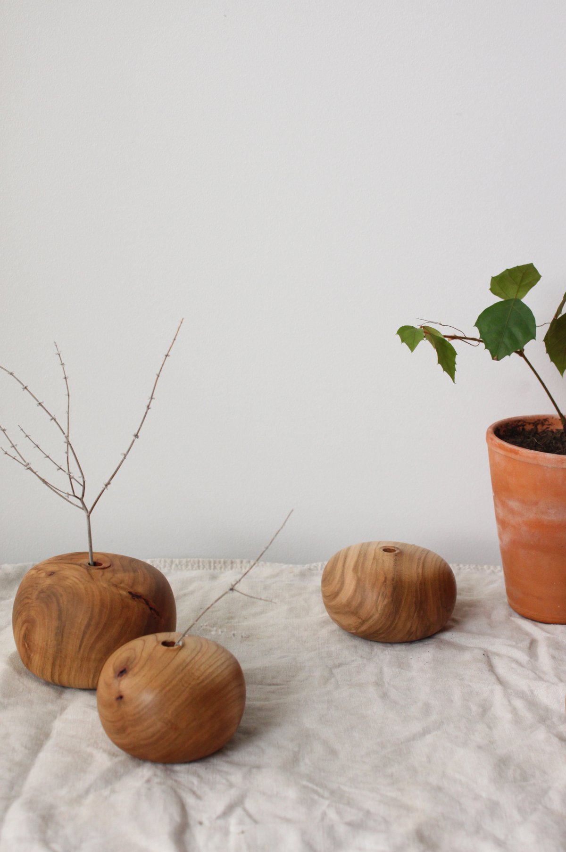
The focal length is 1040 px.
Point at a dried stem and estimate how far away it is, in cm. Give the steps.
Position in the image: (141, 423)
Endpoints: (90, 512), (182, 321)
Size in pixels = sqrt((182 - 90)^2 + (512 - 321)^2) = 212 px
Actual size: about 16.4 cm
Depth = focal length * actual size / size in pixels = 1040 * 16.4 / 212 = 80.5 cm
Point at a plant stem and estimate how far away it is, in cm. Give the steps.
Position in the image: (234, 583)
Endpoints: (176, 645), (292, 510)
Size in pixels = sqrt((292 - 176)^2 + (645 - 510)^2) = 178 px
Actual size: about 13.0 cm
Depth = focal length * actual size / size in pixels = 1040 * 13.0 / 178 = 76.0 cm
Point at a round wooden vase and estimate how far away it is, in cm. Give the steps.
Position in the image: (87, 613)
Endpoints: (15, 643), (165, 578)
Size in pixels = sqrt((165 - 15)^2 + (643 - 578)^2) = 163 px
Actual size: about 12.3 cm
Depth = focal length * actual size / size in pixels = 1040 * 12.3 / 163 = 78.5 cm
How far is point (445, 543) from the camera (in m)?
1.061
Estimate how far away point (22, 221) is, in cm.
95.3
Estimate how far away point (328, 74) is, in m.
0.925
